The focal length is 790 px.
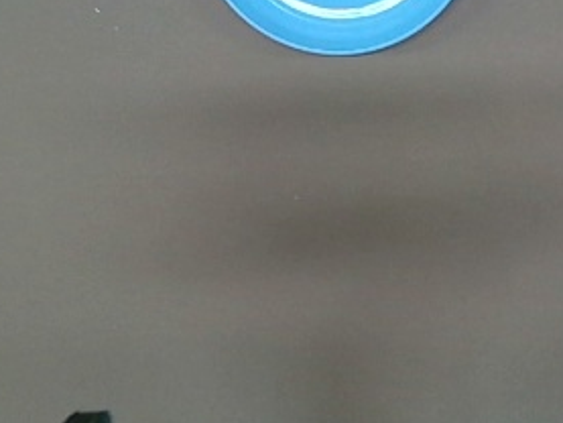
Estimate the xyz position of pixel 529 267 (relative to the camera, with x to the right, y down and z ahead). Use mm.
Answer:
(200, 45, 623)

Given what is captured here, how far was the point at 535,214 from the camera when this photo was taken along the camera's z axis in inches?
23.81

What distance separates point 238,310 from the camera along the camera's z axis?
2.201 ft

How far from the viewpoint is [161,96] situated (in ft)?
2.00

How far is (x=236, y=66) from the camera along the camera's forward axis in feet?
1.94

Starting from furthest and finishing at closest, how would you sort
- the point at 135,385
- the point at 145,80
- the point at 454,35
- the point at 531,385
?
the point at 135,385, the point at 531,385, the point at 145,80, the point at 454,35

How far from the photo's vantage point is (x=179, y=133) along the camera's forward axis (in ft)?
2.03

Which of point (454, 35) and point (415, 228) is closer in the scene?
point (454, 35)

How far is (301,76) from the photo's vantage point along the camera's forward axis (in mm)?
588

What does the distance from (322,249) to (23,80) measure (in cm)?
26.1

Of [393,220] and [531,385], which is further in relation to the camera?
[531,385]

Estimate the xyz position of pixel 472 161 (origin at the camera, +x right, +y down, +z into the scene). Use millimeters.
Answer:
(148, -38, 596)

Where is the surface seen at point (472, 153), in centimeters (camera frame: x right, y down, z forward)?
(14.7, -4.4, 59.3)

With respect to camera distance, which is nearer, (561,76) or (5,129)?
(561,76)

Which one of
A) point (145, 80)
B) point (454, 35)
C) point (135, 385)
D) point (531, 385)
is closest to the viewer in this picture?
point (454, 35)

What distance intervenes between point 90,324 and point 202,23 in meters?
0.27

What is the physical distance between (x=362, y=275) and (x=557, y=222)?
162 mm

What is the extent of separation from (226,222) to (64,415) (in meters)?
0.24

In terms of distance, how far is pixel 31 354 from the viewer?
2.340 ft

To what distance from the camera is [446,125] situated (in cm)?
58.7

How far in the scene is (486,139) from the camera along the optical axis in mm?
587

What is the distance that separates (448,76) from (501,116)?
0.05 metres

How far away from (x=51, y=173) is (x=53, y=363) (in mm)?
171
